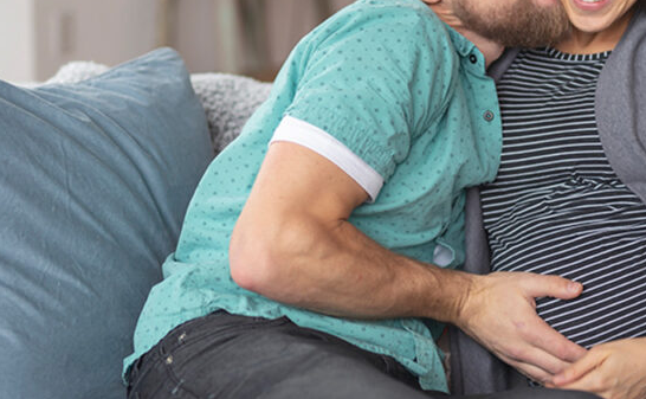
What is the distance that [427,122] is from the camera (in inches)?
54.7

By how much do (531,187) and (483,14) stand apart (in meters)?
0.23

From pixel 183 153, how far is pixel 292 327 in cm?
40

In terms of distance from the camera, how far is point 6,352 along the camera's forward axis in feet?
4.46

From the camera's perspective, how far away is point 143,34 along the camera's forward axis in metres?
4.40

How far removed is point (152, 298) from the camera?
4.52ft

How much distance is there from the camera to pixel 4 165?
141 centimetres

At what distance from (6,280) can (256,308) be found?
287mm

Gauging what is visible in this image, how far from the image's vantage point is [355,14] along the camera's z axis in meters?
1.37

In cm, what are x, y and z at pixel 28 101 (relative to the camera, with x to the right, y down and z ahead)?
(-35, -12, 148)

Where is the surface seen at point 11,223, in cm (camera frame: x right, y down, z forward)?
(-35, 3, 140)

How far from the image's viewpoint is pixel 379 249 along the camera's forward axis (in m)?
1.31

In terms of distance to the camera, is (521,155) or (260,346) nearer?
(260,346)

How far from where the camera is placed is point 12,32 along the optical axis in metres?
3.63

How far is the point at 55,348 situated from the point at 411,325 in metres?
0.40

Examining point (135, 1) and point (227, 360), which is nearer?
point (227, 360)

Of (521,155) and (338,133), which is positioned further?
(521,155)

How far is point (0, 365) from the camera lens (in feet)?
4.45

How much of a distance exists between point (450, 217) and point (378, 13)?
0.27m

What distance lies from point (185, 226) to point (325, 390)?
0.36 meters

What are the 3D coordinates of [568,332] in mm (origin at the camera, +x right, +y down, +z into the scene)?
(282, 153, 1387)

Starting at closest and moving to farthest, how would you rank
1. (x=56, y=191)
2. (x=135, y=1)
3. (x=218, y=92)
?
1. (x=56, y=191)
2. (x=218, y=92)
3. (x=135, y=1)

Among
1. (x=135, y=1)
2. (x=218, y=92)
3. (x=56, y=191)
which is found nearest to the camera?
(x=56, y=191)
